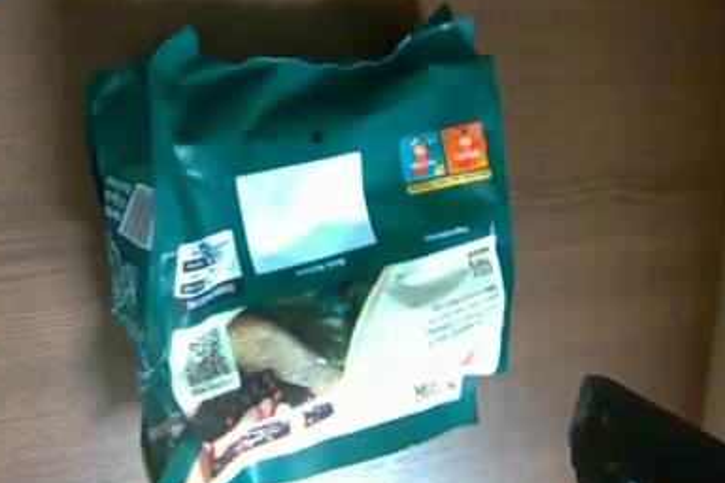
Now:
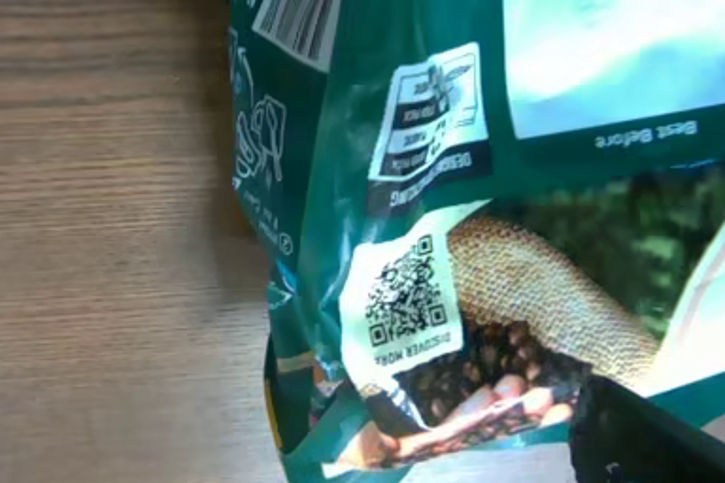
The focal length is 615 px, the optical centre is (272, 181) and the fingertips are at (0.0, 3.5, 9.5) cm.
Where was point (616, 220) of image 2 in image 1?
[311, 310]
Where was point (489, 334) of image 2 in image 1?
[253, 377]
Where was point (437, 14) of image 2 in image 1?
[201, 219]
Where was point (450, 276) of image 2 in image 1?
[230, 348]
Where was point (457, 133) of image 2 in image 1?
[225, 274]
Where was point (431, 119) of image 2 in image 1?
[203, 267]
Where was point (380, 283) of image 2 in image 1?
[190, 352]
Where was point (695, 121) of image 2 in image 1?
[343, 258]
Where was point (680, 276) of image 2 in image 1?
[347, 335]
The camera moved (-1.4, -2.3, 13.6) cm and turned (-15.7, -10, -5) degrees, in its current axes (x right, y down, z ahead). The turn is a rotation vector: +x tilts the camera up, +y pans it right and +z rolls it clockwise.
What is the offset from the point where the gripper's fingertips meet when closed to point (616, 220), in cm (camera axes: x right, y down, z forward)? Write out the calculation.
Same point in image 1: (311, 310)
Lens distortion: small
Corrected for the turn = (311, 310) rotated by (15.7, 10, 5) degrees = (416, 148)
Parallax in x = 416 - 616 = -200 px
Pixels from centre = 416 - 272 = 144 px
Depth = (focal length * move right - pixels from centre * move ahead) / parallax = (615 * (-1.4) - 144 * 13.6) / (-200) = (-861 - 1958.4) / (-200) = -2819.4 / (-200) = 14.1 cm
Right of the camera = (x - centre x) * depth / focal length = (616 - 272) * 14.1 / 615 = 7.9 cm
Down from the camera = (y - centre y) * depth / focal length = (220 - 181) * 14.1 / 615 = 0.9 cm
Offset = (right, down, depth) - fingertips = (7.9, 0.9, 14.1) - (0.0, 3.5, 9.5) = (7.9, -2.6, 4.6) cm
Between the fingers? no
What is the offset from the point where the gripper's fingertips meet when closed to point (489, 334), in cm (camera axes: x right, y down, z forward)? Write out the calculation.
Same point in image 1: (253, 377)
Lens distortion: small
Corrected for the turn = (253, 377) rotated by (15.7, 10, 5) degrees = (351, 205)
Parallax in x = 351 - 489 = -138 px
Pixels from centre = 351 - 272 = 79 px
Depth = (focal length * move right - pixels from centre * move ahead) / parallax = (615 * (-1.4) - 79 * 13.6) / (-138) = (-861 - 1074.4) / (-138) = -1935.4 / (-138) = 14.0 cm
Right of the camera = (x - centre x) * depth / focal length = (489 - 272) * 14.0 / 615 = 4.9 cm
Down from the camera = (y - centre y) * depth / focal length = (334 - 181) * 14.0 / 615 = 3.5 cm
Offset = (right, down, depth) - fingertips = (4.9, 3.5, 14.0) - (0.0, 3.5, 9.5) = (4.9, 0.0, 4.5) cm
Between the fingers? no
